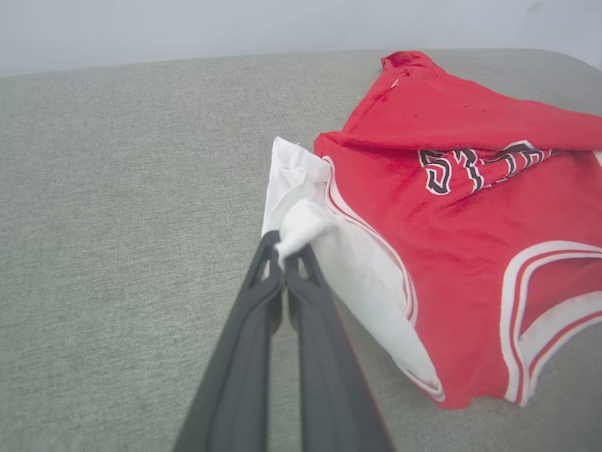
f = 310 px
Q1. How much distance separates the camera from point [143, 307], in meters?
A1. Around 0.185 meters

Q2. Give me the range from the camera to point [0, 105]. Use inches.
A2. Around 11.6 inches

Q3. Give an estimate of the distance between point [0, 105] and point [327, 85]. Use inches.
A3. Around 13.5 inches

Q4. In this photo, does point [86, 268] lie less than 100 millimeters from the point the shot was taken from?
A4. No

